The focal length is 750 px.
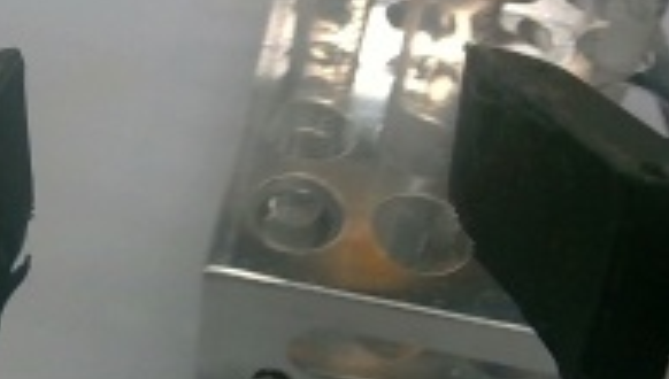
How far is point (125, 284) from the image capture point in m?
0.214

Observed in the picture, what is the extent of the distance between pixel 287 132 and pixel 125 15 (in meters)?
0.163

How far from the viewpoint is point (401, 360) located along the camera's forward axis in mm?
150

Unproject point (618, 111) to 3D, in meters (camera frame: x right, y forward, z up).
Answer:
(0.031, 0.090, 0.009)

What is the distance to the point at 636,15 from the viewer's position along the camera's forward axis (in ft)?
0.600

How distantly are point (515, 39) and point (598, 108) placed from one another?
11.3 cm

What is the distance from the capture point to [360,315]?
0.142 metres

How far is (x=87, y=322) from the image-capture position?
0.204 m

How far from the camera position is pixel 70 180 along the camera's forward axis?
0.769ft

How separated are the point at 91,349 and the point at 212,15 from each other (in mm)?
157

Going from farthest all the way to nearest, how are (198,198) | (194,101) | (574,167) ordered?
(194,101) → (198,198) → (574,167)

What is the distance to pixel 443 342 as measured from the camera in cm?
14.5

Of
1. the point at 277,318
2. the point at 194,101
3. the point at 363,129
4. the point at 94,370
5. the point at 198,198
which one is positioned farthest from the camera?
the point at 194,101

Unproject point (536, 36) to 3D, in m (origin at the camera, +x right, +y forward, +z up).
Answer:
(0.050, 0.200, 0.039)

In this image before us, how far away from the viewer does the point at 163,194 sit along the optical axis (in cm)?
23.8

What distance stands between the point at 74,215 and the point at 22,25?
0.103 meters

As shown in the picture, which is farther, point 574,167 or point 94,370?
point 94,370

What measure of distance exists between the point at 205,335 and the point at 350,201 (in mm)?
40

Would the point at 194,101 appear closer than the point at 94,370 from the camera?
No

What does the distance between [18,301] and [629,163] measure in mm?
174

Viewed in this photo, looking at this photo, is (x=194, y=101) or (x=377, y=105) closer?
(x=377, y=105)

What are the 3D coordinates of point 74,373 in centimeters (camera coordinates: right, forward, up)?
(-6.8, 19.3, -4.9)

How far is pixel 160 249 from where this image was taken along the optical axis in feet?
0.734
